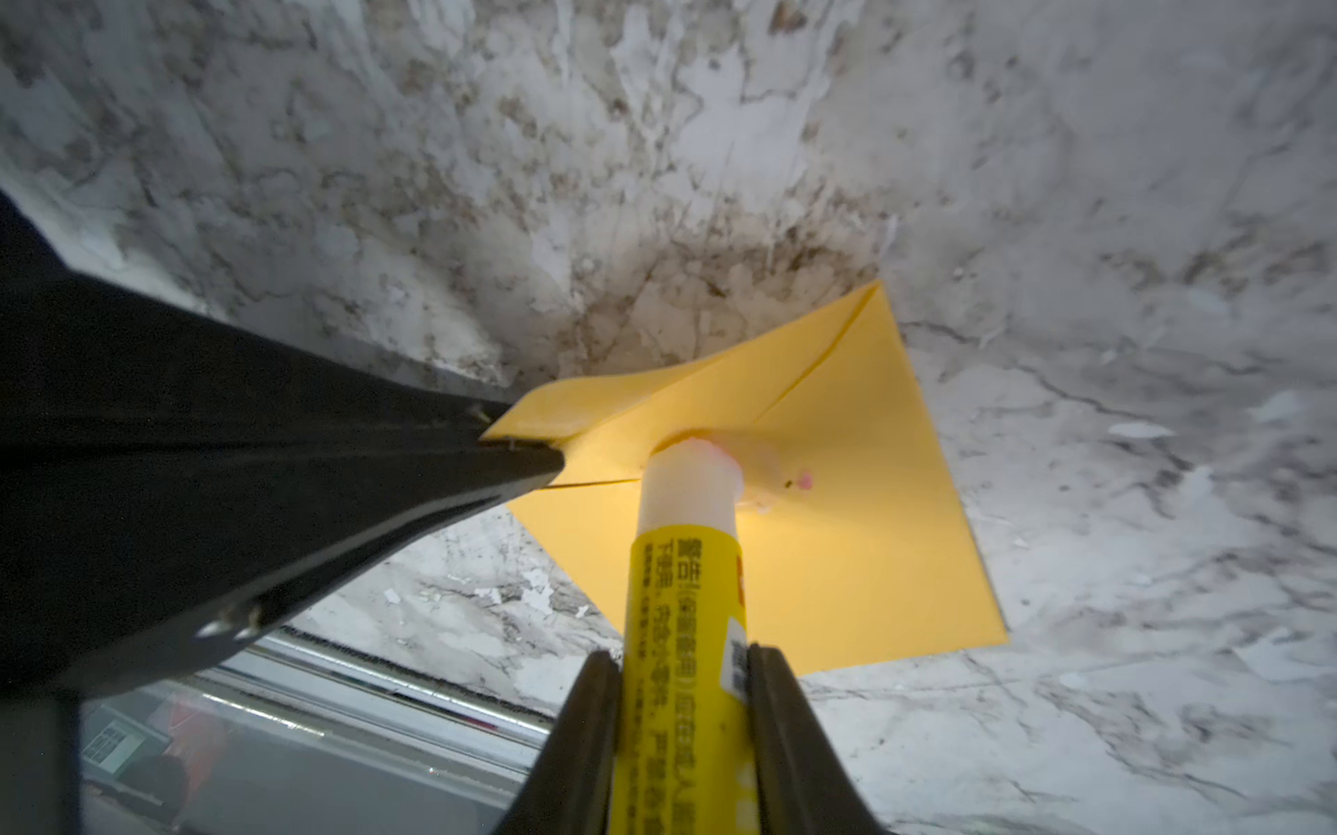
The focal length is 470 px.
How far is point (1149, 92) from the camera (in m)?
0.072
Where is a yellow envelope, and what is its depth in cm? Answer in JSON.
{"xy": [861, 561], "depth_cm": 12.4}
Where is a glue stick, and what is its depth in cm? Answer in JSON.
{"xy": [684, 772], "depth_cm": 5.9}
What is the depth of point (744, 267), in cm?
9.4
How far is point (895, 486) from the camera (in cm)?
11.1
